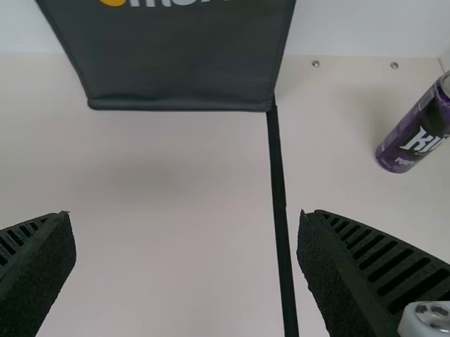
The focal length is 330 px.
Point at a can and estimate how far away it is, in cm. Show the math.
Pixel: (446, 107)
Edges: (414, 106), (446, 137)
Apparent size = √((446 − 414)² + (137 − 106)²) = 45 px
Real size ≈ 5.4 cm
Distance from the camera = focal length × real size ÷ apparent size = 330 × 5.4 ÷ 45 = 39.6 cm
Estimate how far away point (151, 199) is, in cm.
46.8
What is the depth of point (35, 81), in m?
0.56
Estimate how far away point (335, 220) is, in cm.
10.6
